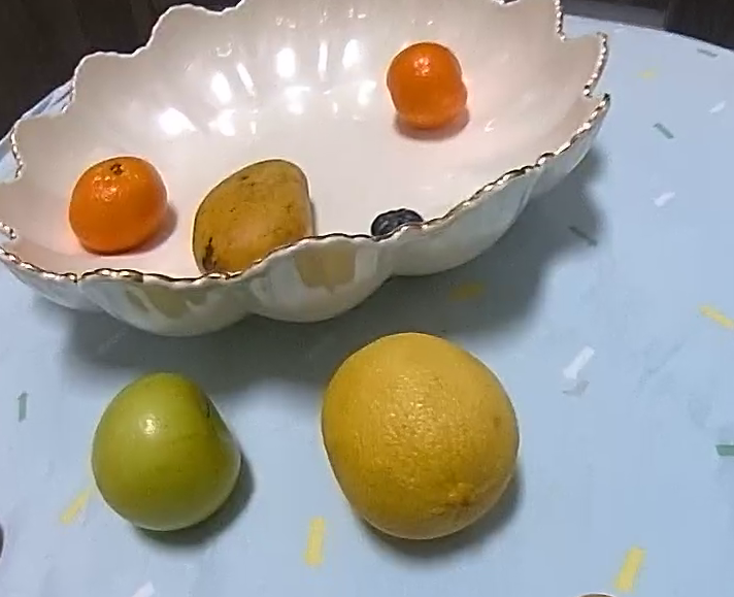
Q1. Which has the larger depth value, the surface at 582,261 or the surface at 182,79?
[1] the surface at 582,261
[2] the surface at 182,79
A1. 2

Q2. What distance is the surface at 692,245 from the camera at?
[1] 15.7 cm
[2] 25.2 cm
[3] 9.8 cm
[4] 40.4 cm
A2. 2

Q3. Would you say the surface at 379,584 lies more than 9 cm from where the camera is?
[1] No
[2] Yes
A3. 2

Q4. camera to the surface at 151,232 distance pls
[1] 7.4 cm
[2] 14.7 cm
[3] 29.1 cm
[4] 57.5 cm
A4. 3

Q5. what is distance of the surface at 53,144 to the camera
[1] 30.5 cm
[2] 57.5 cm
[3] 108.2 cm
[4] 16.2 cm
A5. 1

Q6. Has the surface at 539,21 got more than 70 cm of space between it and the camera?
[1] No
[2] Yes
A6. 1

